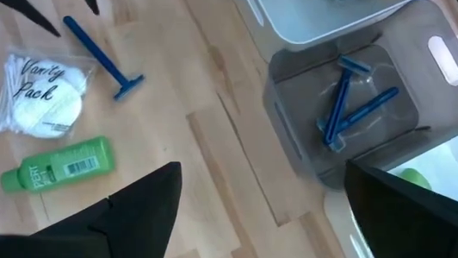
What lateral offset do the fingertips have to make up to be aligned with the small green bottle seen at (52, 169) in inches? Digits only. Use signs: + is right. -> -7.6
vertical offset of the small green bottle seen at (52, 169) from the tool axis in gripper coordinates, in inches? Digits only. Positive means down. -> 2.9
